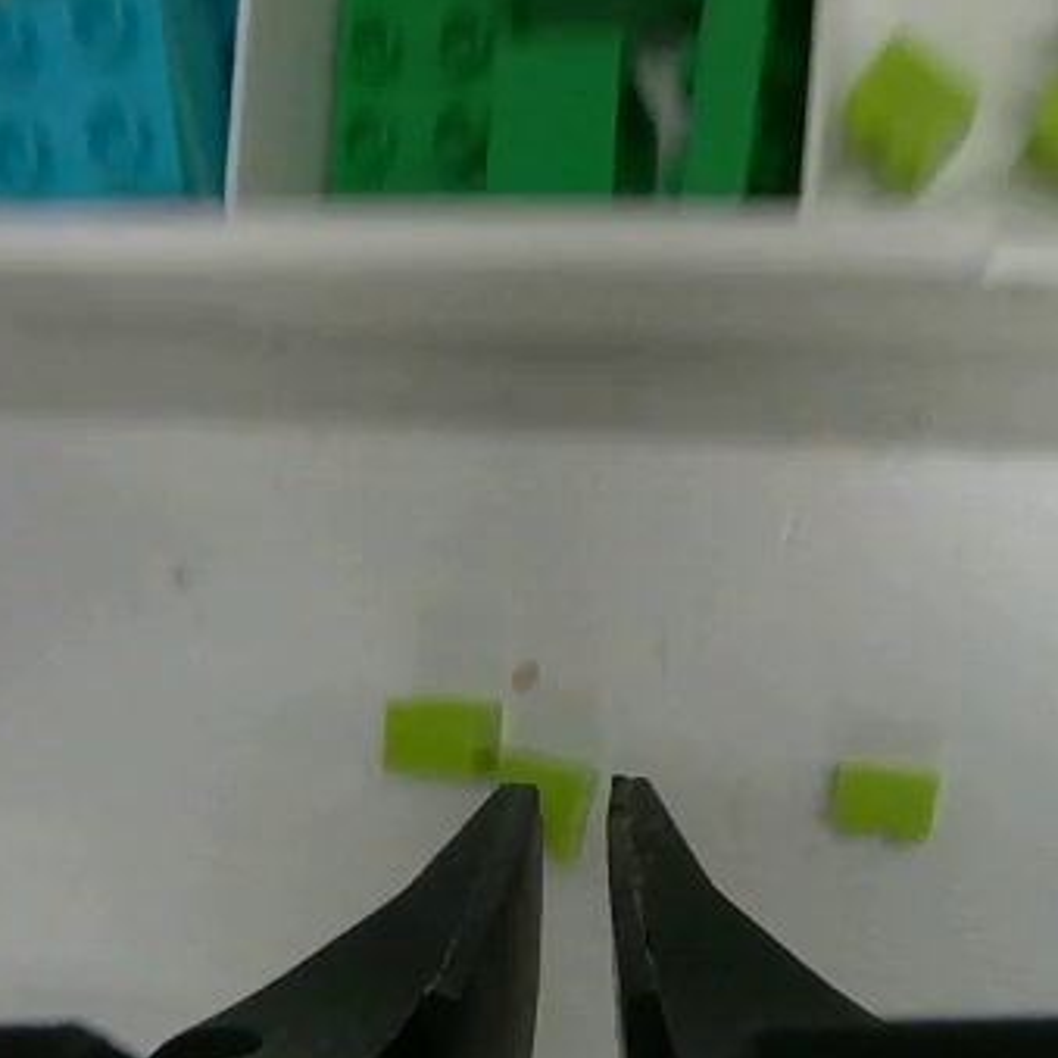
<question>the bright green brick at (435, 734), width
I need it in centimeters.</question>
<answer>2.0 centimeters wide.</answer>
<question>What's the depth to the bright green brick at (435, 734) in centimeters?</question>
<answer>About 21.2 centimeters.</answer>
